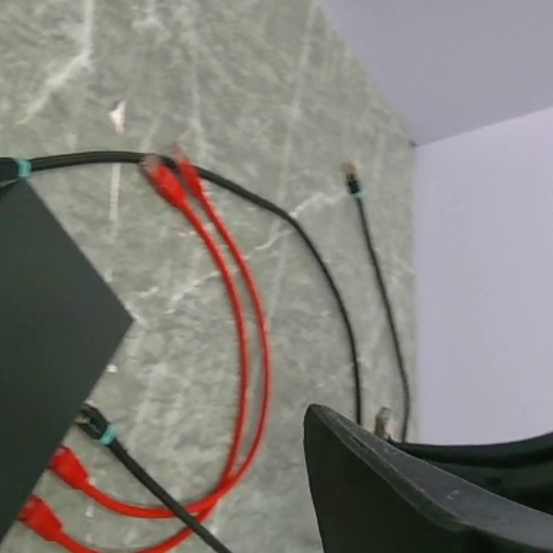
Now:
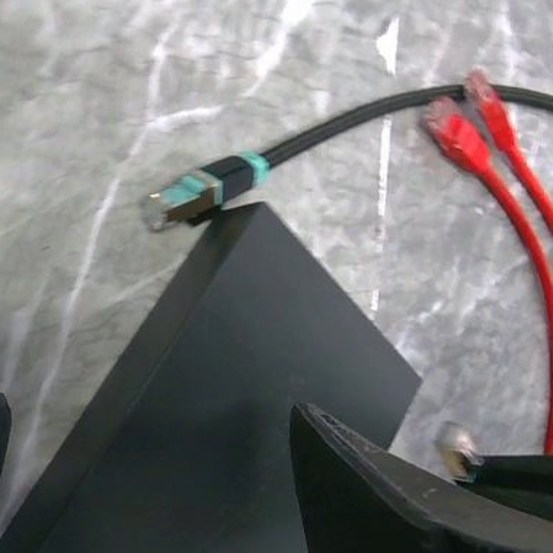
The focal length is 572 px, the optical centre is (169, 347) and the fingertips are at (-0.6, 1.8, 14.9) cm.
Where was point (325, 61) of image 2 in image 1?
[74, 116]
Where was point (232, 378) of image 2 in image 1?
out of view
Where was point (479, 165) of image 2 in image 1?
[179, 202]
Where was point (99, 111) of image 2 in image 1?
out of view
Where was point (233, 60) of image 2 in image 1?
[11, 100]
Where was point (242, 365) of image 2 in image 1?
[6, 276]
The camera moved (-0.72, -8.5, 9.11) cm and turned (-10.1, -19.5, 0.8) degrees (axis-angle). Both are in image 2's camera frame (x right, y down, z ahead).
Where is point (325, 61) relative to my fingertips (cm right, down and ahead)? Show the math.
In image 1: (74, 116)
Lens distortion: small
Corrected for the turn = (74, 116) rotated by (10.1, 19.5, -0.8) degrees = (267, -12)
Disparity in y = -12 - 61 = -73 px
Pixels from centre = -12 - 347 = -359 px
Depth = (focal length * move down - pixels from centre * move ahead) / disparity = (572 * (-8.5) - (-359) * 9.11) / (-73) = (-4862 - (-3270.49)) / (-73) = -1591.51 / (-73) = 21.8 cm
Right of the camera = (x - centre x) * depth / focal length = (325 - 169) * 21.8 / 572 = 5.9 cm
Down from the camera = (y - centre y) * depth / focal length = (61 - 347) * 21.8 / 572 = -10.9 cm
Offset = (right, down, depth) - fingertips = (5.9, -10.9, 21.8) - (-0.6, 1.8, 14.9) = (6.5, -12.7, 6.9) cm
Would closing now pinch that exact spot? no
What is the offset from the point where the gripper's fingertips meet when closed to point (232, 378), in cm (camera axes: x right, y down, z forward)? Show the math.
In image 1: out of view, so can't triangulate
Depth ≈ 16.8 cm
Right of the camera = (x - centre x) * depth / focal length = (232 - 169) * 16.8 / 572 = 1.9 cm
Down from the camera = (y - centre y) * depth / focal length = (378 - 347) * 16.8 / 572 = 0.9 cm
Offset = (right, down, depth) - fingertips = (1.9, 0.9, 16.8) - (-0.6, 1.8, 14.9) = (2.5, -0.9, 1.9) cm
Would closing now pinch that exact spot? no
